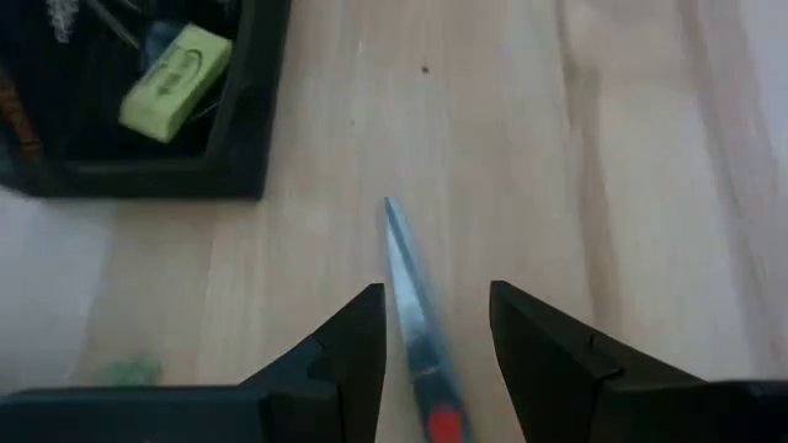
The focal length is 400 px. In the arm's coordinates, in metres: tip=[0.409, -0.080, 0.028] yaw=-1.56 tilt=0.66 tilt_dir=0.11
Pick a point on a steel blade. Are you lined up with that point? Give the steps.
Steel blade: pixel (410, 288)
Going straight down, the gripper lands at: (433, 307)
Error right in the image ≈ -0.008 m
Error up in the image ≈ 0.006 m
Image right, in the arm's axes = (cos(yaw), sin(yaw)) = (cos(-1.56), sin(-1.56)) = (0.011, -1.000)
Image up, in the arm's axes = (-sin(yaw), cos(yaw)) = (1.000, 0.011)
Move = error right × image right + error up × image up = -0.008 × (0.011, -1.000) + 0.006 × (1.000, 0.011) = (0.006, 0.008) m
New position = tip + move = (0.409, -0.080) + (0.006, 0.008) = (0.415, -0.072) m
Distance to move = √(0.006² + 0.008²) = 0.010 m
Lined up (within 0.02 m)? 0.010 < 0.02, so yes
